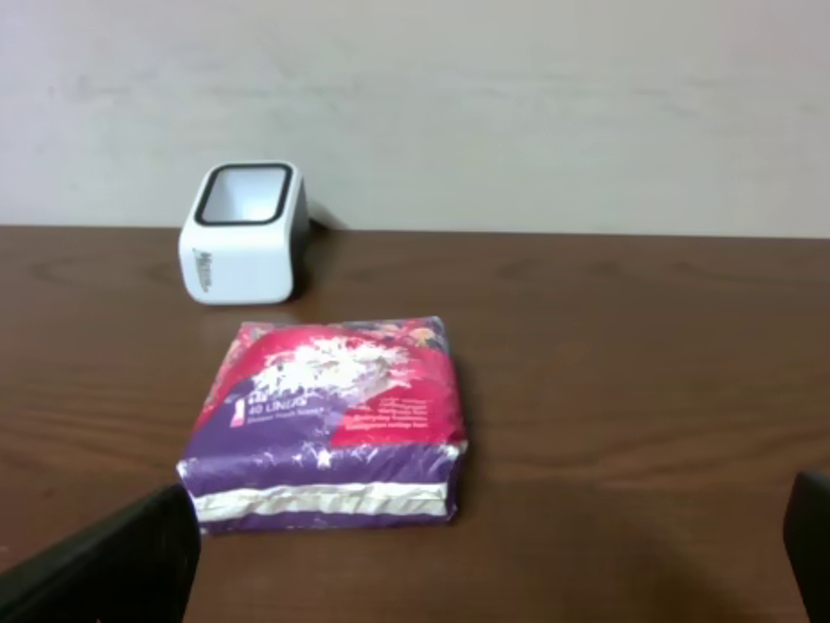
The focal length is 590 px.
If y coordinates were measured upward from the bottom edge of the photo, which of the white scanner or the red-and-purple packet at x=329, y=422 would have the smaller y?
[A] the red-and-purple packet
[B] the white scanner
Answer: A
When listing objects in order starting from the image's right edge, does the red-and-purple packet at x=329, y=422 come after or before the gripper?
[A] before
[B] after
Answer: B
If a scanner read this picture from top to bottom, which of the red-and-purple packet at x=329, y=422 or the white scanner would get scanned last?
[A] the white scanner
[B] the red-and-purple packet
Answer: B
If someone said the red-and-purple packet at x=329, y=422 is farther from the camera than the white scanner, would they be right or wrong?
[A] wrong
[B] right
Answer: A
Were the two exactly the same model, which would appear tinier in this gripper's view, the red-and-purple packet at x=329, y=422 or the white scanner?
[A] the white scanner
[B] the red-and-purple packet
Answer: A
